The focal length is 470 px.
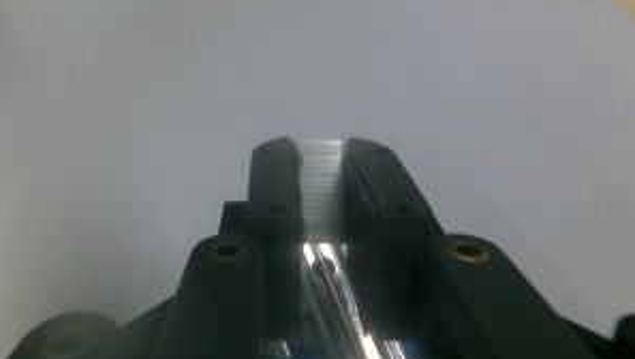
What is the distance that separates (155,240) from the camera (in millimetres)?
174

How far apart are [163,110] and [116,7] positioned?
0.080 metres

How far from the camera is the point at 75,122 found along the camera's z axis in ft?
0.657

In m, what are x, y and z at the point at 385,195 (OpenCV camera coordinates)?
(0.012, 0.003, 0.083)

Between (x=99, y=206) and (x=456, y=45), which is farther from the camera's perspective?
(x=456, y=45)

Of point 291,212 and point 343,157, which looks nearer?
point 291,212

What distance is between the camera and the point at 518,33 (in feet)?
0.747

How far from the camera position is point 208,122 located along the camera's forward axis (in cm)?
20.1

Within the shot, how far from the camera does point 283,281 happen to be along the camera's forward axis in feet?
0.250

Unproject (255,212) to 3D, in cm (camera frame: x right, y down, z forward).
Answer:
(-1.0, 0.5, 7.7)

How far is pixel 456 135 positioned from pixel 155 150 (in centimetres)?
12.8

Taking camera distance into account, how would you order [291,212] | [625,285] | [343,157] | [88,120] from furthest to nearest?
[88,120] → [625,285] → [343,157] → [291,212]

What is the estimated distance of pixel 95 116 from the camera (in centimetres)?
20.2

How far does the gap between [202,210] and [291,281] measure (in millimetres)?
112

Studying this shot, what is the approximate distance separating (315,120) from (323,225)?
10.8 cm

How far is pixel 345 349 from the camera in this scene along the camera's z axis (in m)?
0.101

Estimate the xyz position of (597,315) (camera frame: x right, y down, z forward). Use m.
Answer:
(0.092, 0.045, 0.165)

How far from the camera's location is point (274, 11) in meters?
0.235

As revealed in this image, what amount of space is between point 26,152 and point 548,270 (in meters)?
0.213

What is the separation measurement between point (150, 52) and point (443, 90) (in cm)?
14.1

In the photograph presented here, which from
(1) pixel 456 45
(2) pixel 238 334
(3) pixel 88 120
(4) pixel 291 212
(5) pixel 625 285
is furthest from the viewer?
(1) pixel 456 45

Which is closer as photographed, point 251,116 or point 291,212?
point 291,212

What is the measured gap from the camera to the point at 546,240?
178mm
